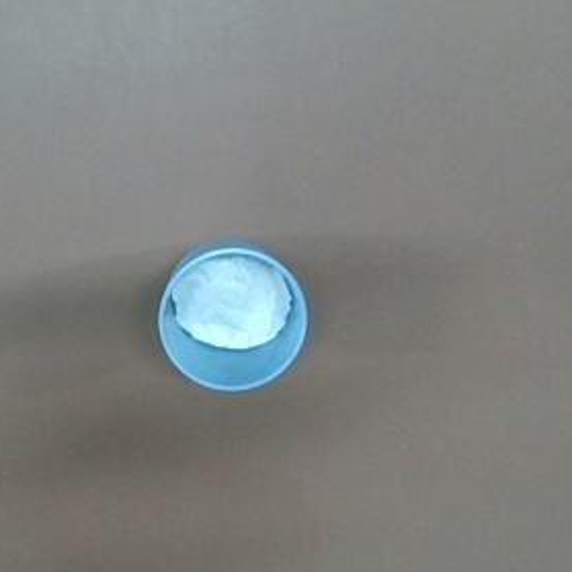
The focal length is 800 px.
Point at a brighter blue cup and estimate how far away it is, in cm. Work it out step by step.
Pixel: (224, 370)
Edges: (166, 285), (298, 351)
Size in the image = √((298 - 166)² + (351 - 285)²) = 148 px
True size ≈ 9.2 cm
Distance from the camera = focal length × true size / size in the image = 800 × 9.2 / 148 = 49.7 cm
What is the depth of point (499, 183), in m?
0.521
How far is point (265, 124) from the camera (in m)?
0.502
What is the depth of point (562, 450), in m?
0.576
